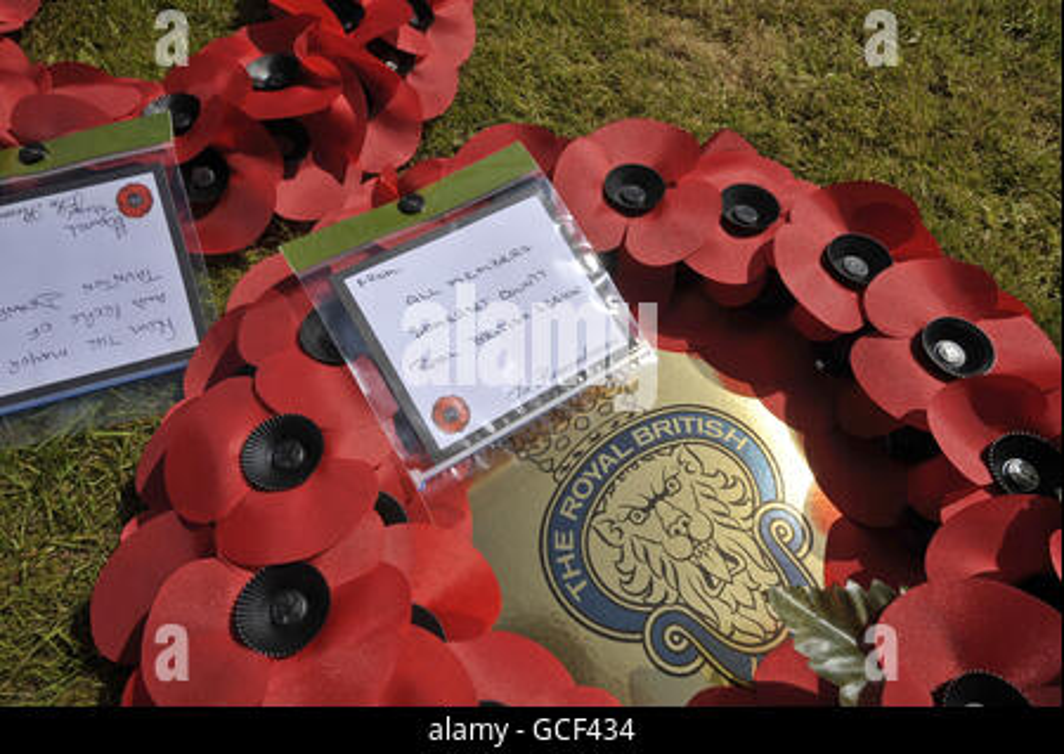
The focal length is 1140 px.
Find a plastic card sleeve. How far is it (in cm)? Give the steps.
Position in the image: (469, 310)
Opposite edges: (308, 291), (649, 348)
Size in pixels = √((649 - 308)² + (348 - 291)²) = 346 px
Actual size ≈ 12.8 cm
Depth = focal length · actual size / size in pixels = 1140 · 12.8 / 346 = 42.2 cm
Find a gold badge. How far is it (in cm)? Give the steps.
Position in the image: (651, 535)
Opposite edges: (504, 594), (809, 473)
Size in pixels = √((809 - 504)² + (594 - 473)²) = 328 px
Actual size ≈ 11.7 cm
Depth = focal length · actual size / size in pixels = 1140 · 11.7 / 328 = 40.7 cm
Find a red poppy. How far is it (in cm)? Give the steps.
Position in the image: (280, 632)
Opposite edges: (143, 644), (407, 622)
Size in pixels = √((407 - 143)² + (644 - 622)²) = 265 px
Actual size ≈ 8.2 cm
Depth = focal length · actual size / size in pixels = 1140 · 8.2 / 265 = 35.3 cm
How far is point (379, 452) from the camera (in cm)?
39.5
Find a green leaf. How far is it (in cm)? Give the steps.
Position in the image: (833, 629)
Opposite edges: (812, 587), (859, 698)
Size in pixels = √((859 - 812)² + (698 - 587)²) = 121 px
Actual size ≈ 3.8 cm
Depth = focal length · actual size / size in pixels = 1140 · 3.8 / 121 = 35.8 cm
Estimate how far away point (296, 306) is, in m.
0.423
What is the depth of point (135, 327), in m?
0.451
